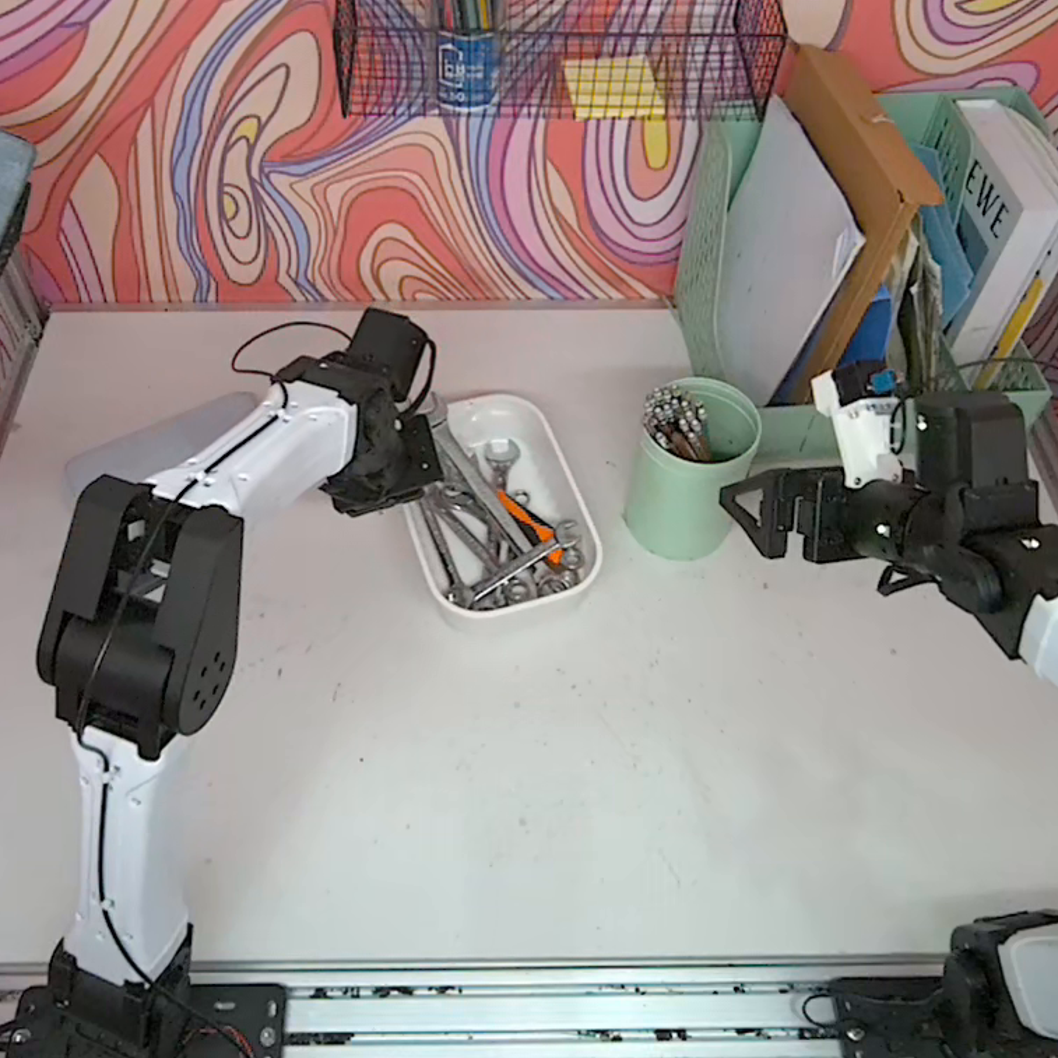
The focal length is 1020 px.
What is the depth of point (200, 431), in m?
1.10
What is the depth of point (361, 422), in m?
0.74
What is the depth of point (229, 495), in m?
0.58
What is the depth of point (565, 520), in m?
0.99
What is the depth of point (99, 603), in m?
0.55
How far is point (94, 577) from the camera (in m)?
0.56
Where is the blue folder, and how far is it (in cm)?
(868, 345), 97.1 cm
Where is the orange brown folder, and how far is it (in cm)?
(885, 180), 85.5 cm
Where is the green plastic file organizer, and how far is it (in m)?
(897, 239), 0.943 m
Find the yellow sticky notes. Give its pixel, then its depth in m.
(621, 88), 0.933 m
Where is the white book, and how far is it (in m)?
(1044, 203), 0.946 m
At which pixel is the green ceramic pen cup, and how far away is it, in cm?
(696, 436), 89.6 cm
